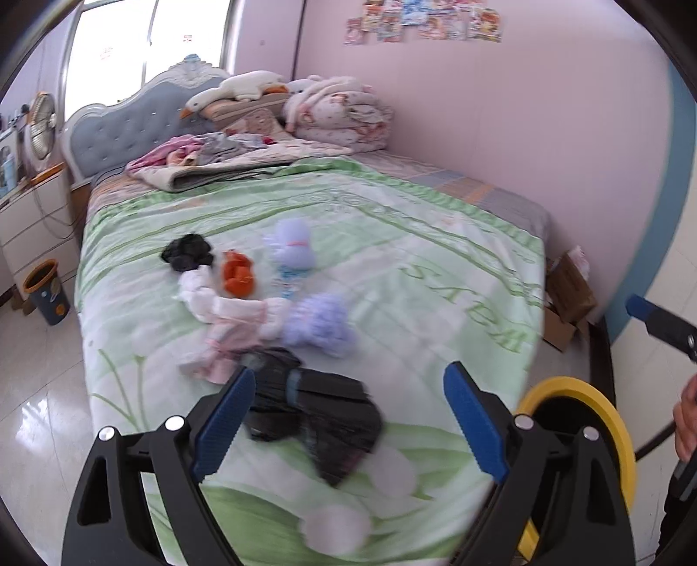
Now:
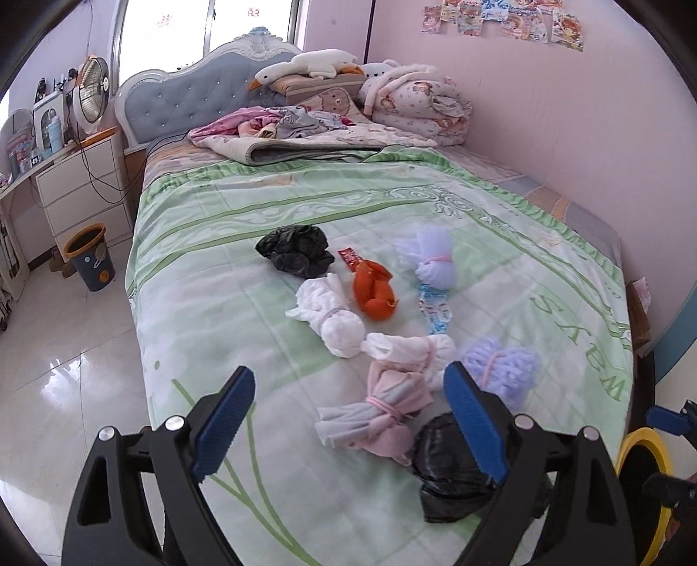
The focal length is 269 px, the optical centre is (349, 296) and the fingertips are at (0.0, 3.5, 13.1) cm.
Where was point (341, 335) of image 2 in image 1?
[197, 303]
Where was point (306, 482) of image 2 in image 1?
[169, 406]
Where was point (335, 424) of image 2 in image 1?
[185, 361]
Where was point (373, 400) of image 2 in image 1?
[208, 340]
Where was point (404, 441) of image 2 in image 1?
[229, 370]
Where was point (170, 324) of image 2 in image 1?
[100, 316]
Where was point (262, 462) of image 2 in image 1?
[144, 394]
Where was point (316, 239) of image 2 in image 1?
[195, 242]
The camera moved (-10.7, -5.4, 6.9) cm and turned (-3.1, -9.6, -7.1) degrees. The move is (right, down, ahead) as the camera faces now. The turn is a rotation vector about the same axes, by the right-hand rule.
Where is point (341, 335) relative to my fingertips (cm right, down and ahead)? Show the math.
Same point in image 1: (197, 303)
Lens distortion: too large to triangulate
Depth by eye ≈ 20.8 cm
Right of the camera = (x - centre x) · depth / focal length = (341 - 349) · 20.8 / 269 = -0.6 cm
Down from the camera = (y - centre y) · depth / focal length = (335 - 296) · 20.8 / 269 = 3.0 cm
From the fingertips = (right, down, depth) - fingertips = (-0.6, 3.0, 20.8) - (0.0, 3.5, 13.1) = (-0.6, -0.5, 7.7) cm
Between the fingers? no
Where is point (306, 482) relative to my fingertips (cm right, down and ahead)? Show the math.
Same point in image 1: (169, 406)
Lens distortion: too large to triangulate
Depth by eye ≈ 14.2 cm
Right of the camera ≈ -2.7 cm
Down from the camera ≈ 12.0 cm
From the fingertips = (right, down, depth) - fingertips = (-2.7, 12.0, 14.2) - (0.0, 3.5, 13.1) = (-2.7, 8.5, 1.1) cm
Between the fingers? no
